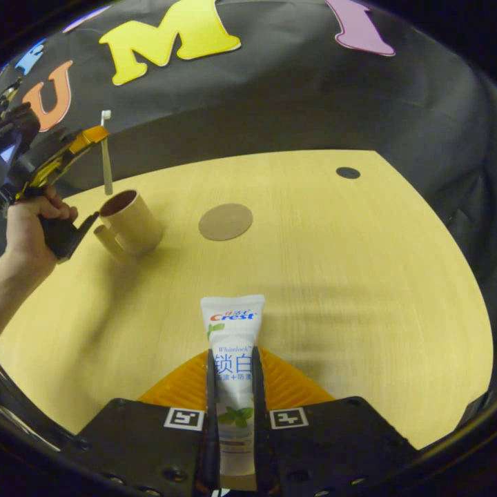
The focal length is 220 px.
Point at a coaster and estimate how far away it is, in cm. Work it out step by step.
Position in the image: (226, 221)
Endpoints: (200, 230), (252, 213)
Apparent size = √((252 − 200)² + (230 − 213)²) = 55 px
Physical size ≈ 9.4 cm
Distance from the camera = focal length × physical size ÷ apparent size = 220 × 9.4 ÷ 55 = 37.6 cm
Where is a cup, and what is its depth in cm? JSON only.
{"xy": [130, 222], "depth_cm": 30.2}
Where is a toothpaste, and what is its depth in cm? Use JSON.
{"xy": [233, 359], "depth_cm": 12.2}
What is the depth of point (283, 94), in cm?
36.5
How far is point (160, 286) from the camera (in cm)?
30.2
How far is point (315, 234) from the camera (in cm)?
31.6
